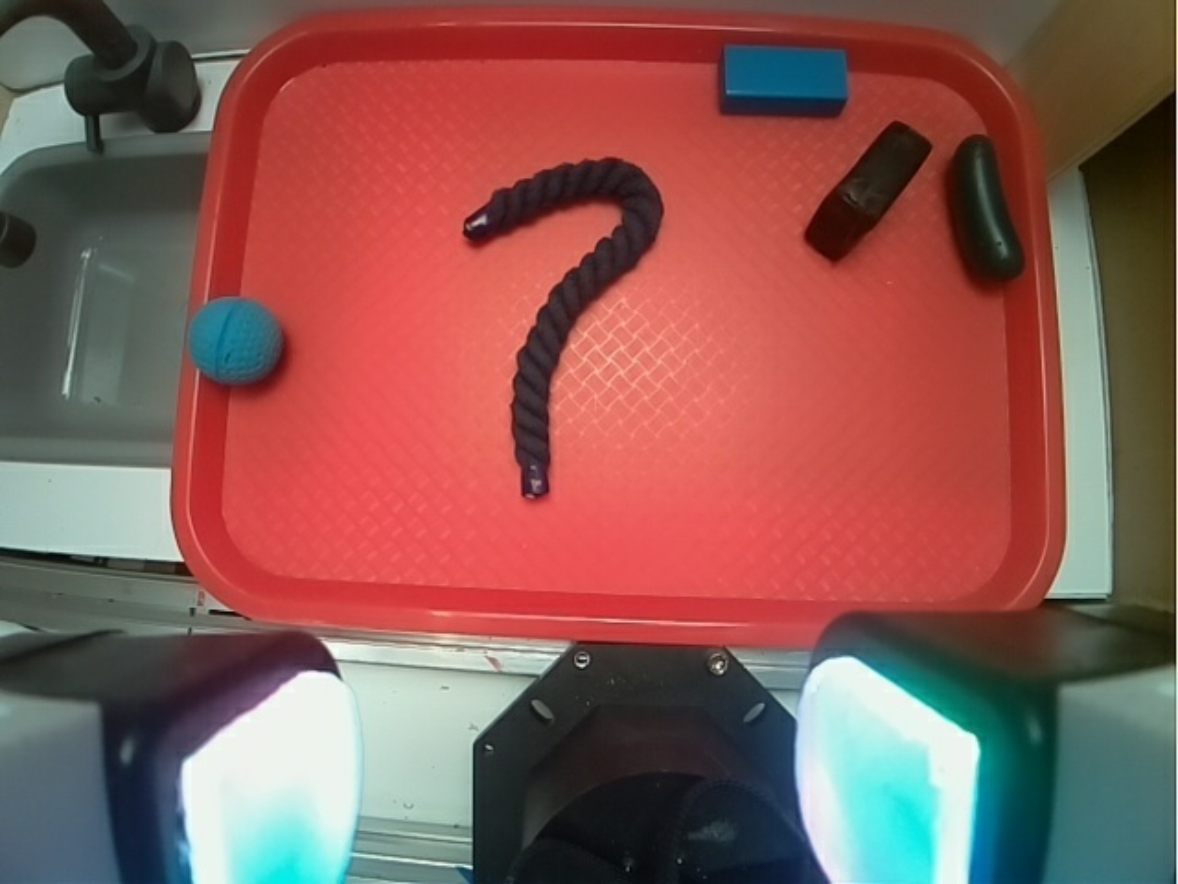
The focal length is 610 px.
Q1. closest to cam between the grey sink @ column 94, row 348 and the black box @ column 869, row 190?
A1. The black box sits closer.

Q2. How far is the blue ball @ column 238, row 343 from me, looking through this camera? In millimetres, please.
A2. The camera is 269 millimetres from the blue ball @ column 238, row 343.

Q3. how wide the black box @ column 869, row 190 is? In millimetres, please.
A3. roughly 23 millimetres

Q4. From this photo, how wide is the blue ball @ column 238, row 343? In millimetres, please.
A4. Around 40 millimetres, I'd say.

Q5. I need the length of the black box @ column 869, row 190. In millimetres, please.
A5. I'd put the black box @ column 869, row 190 at 63 millimetres.

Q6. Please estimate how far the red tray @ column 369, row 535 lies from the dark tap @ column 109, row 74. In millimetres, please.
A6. I get 274 millimetres.

